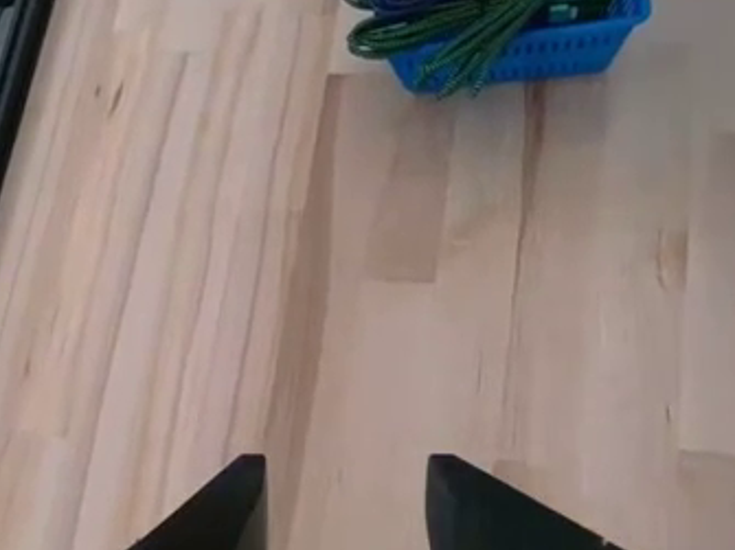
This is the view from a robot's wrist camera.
- Tool tip moves 50cm along its heading. Still short of the blue basket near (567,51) afterwards?
(A) Yes (B) No
- B
- How far is the blue basket from the tool's pointing line, up or down, in the wrist camera image?
(A) down 8.9cm (B) up 8.9cm
- B
- What is the lateral distance, with direction, from the gripper tips to the blue basket?
(A) right 15.2cm (B) left 15.2cm
- A
